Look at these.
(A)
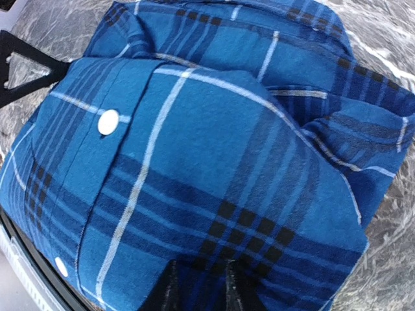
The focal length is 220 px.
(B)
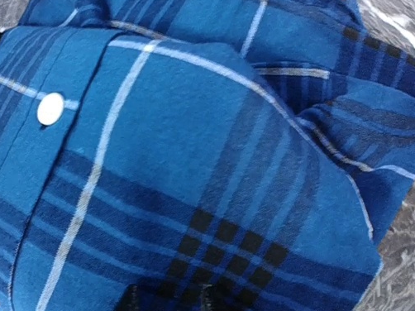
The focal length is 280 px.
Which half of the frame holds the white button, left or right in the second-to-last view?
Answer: left
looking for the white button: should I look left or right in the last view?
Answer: left
